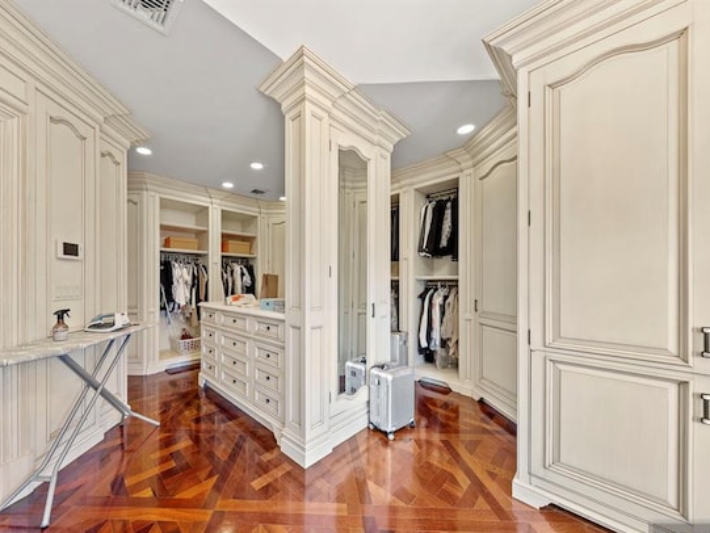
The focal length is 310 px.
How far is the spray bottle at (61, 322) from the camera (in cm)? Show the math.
Endpoints: (62, 308), (60, 340)
Physical size ≈ 18.2 cm
Size in the image = √((62 − 60)² + (340 − 308)²) = 32 px
Depth = focal length × physical size / size in the image = 310 × 18.2 / 32 = 176.3 cm
